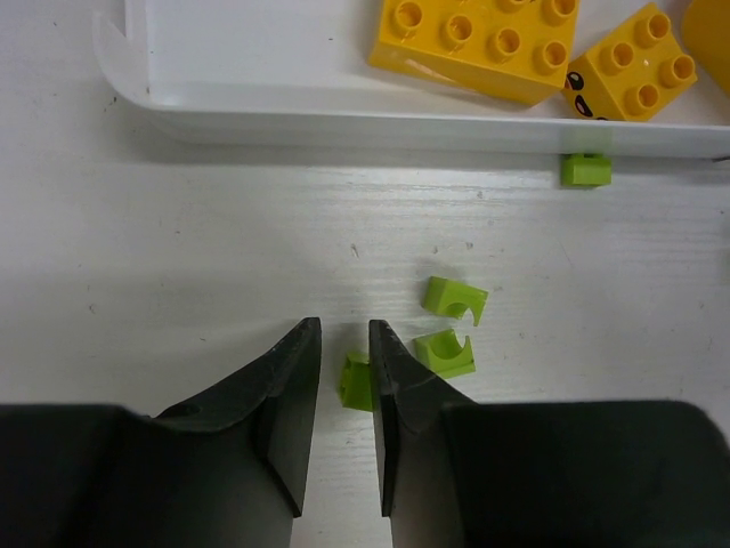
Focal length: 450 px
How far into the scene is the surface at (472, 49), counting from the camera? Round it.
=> Roughly 5 inches from the viewpoint.
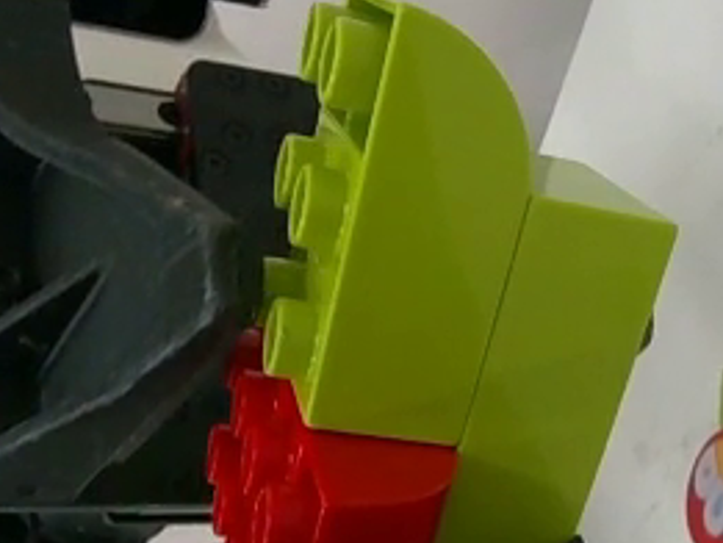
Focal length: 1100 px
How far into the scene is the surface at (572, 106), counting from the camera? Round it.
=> Roughly 24 inches from the viewpoint.
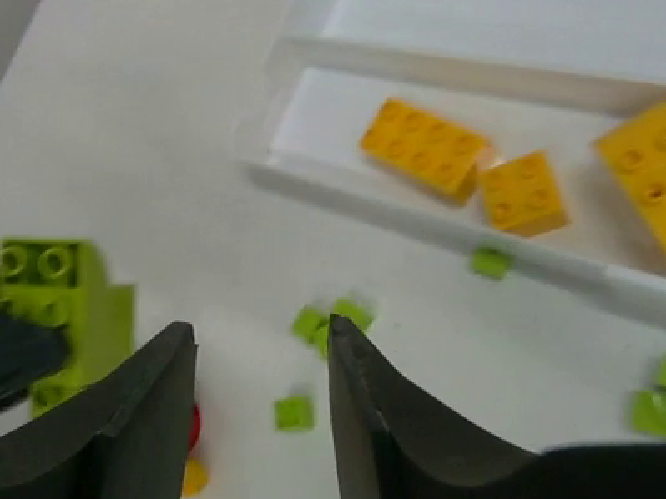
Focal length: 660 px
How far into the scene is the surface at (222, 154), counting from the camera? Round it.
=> Roughly 17 inches from the viewpoint.
